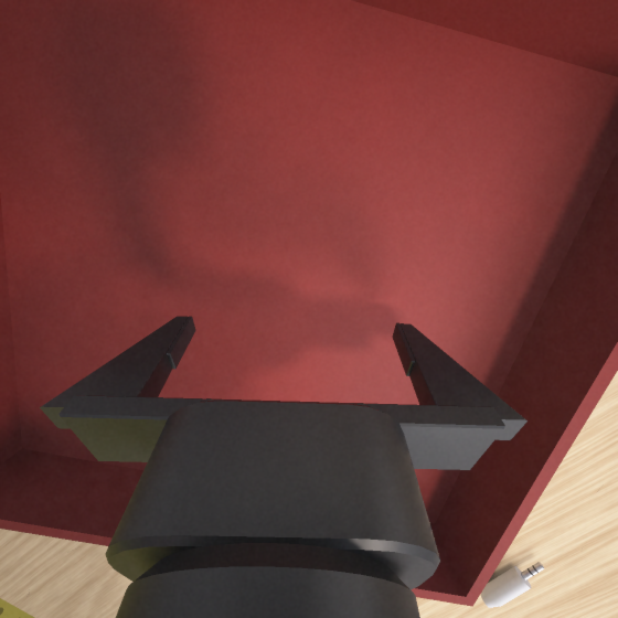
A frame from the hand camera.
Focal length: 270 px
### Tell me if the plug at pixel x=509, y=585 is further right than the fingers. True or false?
True.

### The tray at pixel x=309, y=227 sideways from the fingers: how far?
6 millimetres to the right.

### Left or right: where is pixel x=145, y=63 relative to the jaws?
Left.

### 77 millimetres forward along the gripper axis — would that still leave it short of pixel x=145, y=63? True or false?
False.

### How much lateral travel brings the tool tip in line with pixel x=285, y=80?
3 millimetres to the left.

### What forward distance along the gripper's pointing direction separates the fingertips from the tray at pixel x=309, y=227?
Around 26 millimetres.

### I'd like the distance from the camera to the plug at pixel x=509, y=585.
Around 165 millimetres.

